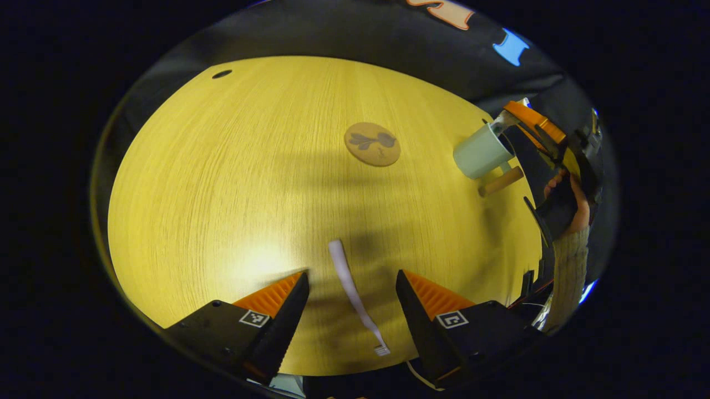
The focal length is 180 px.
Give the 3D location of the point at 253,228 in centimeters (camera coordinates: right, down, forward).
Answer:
(-9.6, 2.3, 14.6)

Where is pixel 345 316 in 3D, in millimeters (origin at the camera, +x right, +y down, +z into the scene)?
(-11, 122, 143)

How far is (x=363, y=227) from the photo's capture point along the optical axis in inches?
7.17

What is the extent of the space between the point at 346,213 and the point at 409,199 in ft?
0.28

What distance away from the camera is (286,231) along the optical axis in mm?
155

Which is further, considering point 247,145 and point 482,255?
point 482,255

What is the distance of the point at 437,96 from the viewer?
380 mm

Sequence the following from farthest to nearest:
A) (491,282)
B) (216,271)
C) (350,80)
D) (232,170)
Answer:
(350,80)
(491,282)
(232,170)
(216,271)

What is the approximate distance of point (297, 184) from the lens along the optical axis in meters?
0.17

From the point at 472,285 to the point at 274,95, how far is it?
0.45 metres

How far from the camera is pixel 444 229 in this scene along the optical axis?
0.713 ft

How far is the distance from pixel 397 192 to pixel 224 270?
0.21 m

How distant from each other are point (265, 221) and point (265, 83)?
0.924 feet

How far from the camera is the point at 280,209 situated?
6.32 inches

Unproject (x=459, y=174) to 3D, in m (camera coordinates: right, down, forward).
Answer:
(0.180, -0.064, 0.270)

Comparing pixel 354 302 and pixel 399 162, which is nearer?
pixel 354 302

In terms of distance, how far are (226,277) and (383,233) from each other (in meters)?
0.17

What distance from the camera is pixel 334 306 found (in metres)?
0.14

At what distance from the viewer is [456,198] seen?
0.807 ft

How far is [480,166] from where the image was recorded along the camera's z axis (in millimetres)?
253

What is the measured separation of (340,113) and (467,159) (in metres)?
0.23

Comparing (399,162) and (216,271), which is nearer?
(216,271)

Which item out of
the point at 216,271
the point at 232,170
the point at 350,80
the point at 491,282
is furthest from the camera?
the point at 350,80
